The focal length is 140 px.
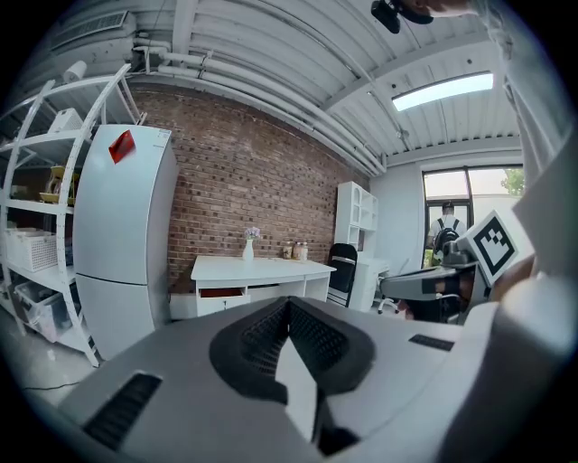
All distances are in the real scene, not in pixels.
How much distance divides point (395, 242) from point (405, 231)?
294mm

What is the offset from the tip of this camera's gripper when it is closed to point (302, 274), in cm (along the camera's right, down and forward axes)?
(10.6, 30.1, 94.8)

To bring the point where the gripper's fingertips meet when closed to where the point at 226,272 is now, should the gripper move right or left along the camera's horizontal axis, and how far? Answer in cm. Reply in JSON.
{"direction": "left", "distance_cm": 41.9}

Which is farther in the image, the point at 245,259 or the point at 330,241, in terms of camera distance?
the point at 330,241

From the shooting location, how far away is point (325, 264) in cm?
206.1

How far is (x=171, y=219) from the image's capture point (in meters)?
1.002

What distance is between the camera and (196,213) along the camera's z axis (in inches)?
44.28

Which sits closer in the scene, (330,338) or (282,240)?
(330,338)

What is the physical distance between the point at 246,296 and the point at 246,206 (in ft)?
3.043

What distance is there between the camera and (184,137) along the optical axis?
99.4cm

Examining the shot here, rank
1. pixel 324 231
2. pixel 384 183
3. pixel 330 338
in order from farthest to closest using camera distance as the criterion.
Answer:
pixel 384 183, pixel 324 231, pixel 330 338

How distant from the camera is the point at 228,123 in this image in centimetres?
120.8

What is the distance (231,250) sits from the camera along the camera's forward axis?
1.316 metres

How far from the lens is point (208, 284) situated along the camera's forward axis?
723mm

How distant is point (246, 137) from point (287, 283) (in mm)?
1665

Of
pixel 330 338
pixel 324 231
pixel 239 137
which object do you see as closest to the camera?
pixel 330 338

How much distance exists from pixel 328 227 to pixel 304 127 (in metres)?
1.509

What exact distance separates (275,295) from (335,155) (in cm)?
238.8

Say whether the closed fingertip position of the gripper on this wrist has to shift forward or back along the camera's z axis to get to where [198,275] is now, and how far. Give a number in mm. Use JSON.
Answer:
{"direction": "forward", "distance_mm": 582}

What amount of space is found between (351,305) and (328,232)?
43.47 inches

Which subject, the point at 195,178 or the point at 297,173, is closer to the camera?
the point at 195,178

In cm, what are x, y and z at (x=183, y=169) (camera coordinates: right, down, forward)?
(-98.4, -56.9, 103.2)

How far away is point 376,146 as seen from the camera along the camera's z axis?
2248mm

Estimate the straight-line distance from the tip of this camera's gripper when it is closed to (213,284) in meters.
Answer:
0.834

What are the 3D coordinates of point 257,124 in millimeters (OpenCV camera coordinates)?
(-375, -1287, 1393)

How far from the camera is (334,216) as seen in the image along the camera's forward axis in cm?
214.0

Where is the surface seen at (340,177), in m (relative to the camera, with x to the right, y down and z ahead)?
(0.898, -0.920, 2.219)
